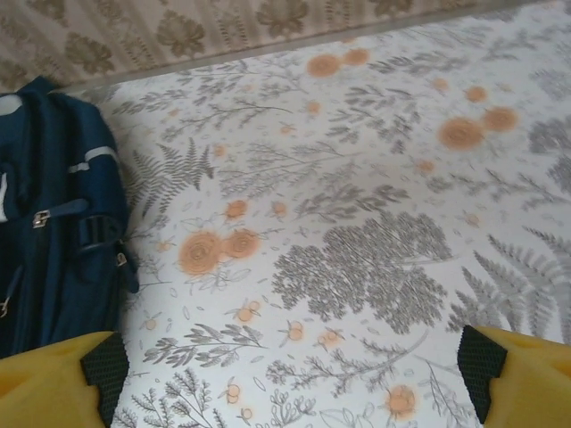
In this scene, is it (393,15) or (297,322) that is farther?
(393,15)

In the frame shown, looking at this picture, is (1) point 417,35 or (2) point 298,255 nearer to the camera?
(2) point 298,255

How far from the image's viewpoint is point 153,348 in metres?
0.306

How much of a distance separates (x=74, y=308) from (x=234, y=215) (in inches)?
6.18

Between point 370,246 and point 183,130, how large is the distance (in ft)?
0.860

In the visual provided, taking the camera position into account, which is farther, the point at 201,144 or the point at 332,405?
the point at 201,144

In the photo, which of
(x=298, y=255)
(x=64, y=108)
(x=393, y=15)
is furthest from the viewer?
(x=393, y=15)

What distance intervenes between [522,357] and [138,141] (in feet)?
1.443

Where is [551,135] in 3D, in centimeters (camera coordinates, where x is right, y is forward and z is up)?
(24.8, 32.3, 7.3)

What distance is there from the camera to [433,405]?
24.8cm

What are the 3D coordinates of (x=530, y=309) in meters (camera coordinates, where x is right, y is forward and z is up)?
(0.185, 0.263, -0.073)

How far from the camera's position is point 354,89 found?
0.396 metres

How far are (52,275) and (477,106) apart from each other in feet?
1.375

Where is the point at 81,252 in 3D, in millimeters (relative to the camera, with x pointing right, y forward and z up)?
(-173, 289, -33)

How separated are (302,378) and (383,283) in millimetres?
100

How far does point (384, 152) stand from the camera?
1.149 feet

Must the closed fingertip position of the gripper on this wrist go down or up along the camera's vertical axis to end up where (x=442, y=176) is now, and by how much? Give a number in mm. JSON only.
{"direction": "up", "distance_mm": 71}

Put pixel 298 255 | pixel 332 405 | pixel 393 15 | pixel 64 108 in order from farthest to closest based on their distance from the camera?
pixel 393 15 > pixel 64 108 > pixel 298 255 > pixel 332 405

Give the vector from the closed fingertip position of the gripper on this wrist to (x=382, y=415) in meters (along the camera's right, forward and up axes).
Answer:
(0.067, 0.158, -0.112)

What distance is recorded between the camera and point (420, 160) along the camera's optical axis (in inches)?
13.34

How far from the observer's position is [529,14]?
0.396 meters

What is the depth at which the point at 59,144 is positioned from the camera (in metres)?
0.346

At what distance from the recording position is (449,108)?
0.360 metres

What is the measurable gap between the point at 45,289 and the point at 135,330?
8.5cm

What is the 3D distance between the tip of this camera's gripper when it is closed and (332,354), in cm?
20.1

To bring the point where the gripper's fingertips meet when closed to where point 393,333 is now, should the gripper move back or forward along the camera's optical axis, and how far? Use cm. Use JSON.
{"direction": "forward", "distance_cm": 18.1}

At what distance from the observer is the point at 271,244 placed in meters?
0.329
